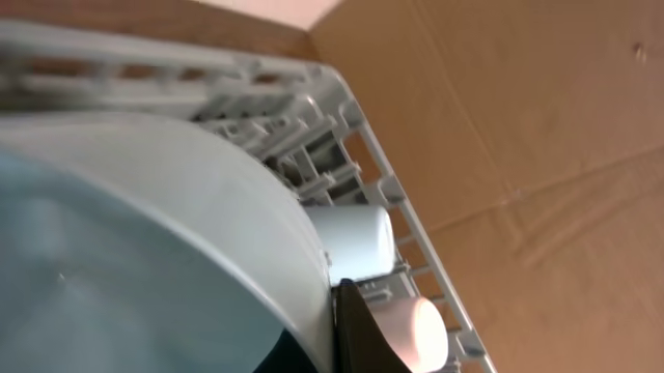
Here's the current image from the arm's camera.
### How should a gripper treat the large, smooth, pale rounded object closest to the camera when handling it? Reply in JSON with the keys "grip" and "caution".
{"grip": "gentle but secure", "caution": "its smooth surface may slip, and it should not be knocked against the rack"}

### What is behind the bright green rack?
The rack is grey or whitish, not green; a brown surface is behind it.

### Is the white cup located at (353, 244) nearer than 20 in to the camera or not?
Yes.

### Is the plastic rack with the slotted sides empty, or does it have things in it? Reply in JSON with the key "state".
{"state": "has things in it"}

